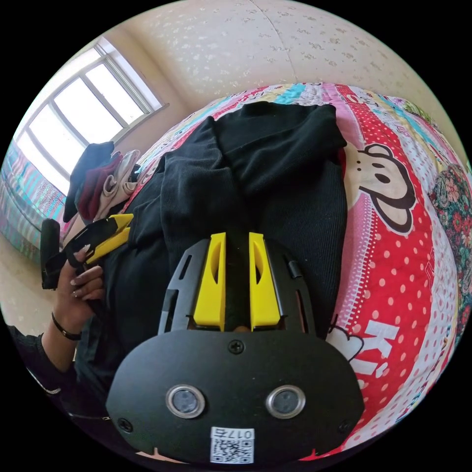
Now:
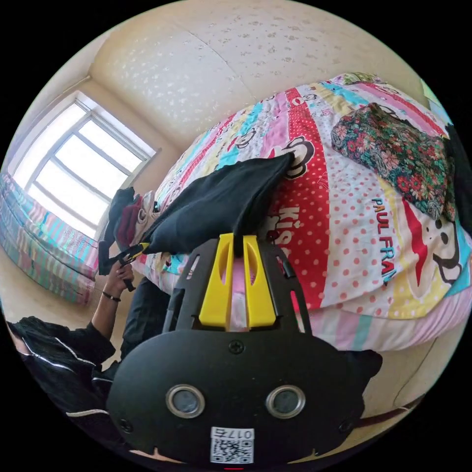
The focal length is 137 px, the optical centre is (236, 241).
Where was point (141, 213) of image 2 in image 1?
[110, 181]
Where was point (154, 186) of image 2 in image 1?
[146, 144]
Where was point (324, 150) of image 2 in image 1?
[422, 195]
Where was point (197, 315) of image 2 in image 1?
on the gripper
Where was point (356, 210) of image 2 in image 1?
out of view
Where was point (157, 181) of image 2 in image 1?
[154, 139]
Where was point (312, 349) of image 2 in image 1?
on the gripper
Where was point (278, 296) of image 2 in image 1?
on the gripper
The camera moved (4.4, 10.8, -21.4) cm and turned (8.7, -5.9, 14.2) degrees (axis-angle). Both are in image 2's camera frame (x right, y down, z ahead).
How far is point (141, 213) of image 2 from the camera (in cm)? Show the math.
Match in image 1: (110, 181)
Lens distortion: too large to triangulate
Depth by eye ≈ 66.2 cm
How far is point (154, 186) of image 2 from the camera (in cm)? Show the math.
Match in image 1: (146, 144)
Lens distortion: too large to triangulate
Depth by eye ≈ 160.2 cm
